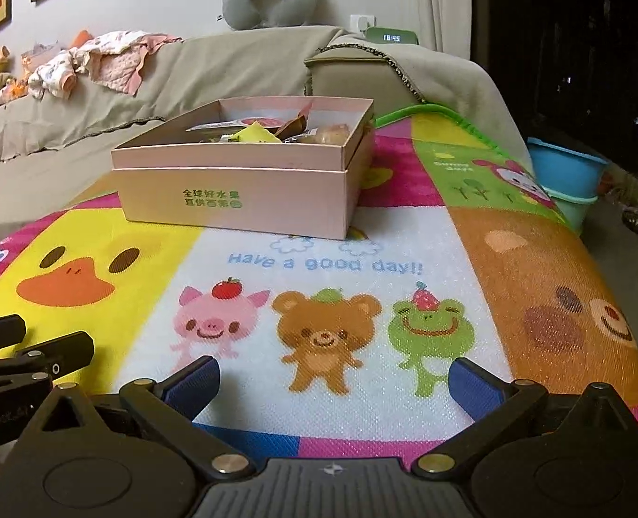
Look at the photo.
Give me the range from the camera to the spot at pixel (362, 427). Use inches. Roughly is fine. 5 inches.
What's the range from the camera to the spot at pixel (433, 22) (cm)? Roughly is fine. 67 centimetres.
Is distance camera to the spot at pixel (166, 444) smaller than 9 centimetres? Yes.
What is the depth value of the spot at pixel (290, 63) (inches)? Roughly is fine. 36 inches.
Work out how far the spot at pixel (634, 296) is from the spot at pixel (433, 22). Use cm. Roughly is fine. 121 centimetres.
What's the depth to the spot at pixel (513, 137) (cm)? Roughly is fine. 40 centimetres.
